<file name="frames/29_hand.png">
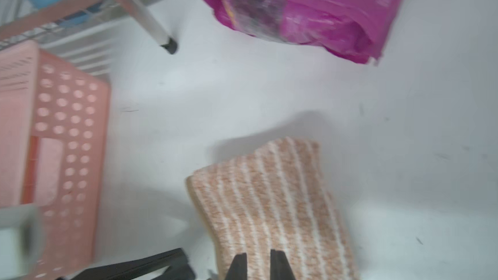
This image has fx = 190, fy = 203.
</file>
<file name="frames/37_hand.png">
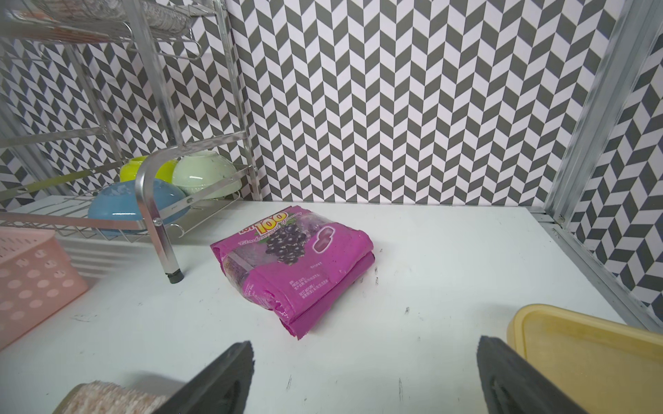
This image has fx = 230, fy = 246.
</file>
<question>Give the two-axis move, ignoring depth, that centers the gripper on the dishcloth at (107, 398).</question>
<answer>The offset is 7.0 inches left and 3.9 inches down.</answer>
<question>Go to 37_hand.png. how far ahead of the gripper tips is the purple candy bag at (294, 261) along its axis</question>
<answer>Estimated 5.6 inches.</answer>
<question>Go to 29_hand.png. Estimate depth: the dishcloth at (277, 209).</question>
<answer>Approximately 6.0 inches.</answer>
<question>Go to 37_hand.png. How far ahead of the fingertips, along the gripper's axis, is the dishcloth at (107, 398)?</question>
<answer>Approx. 1.3 inches.</answer>
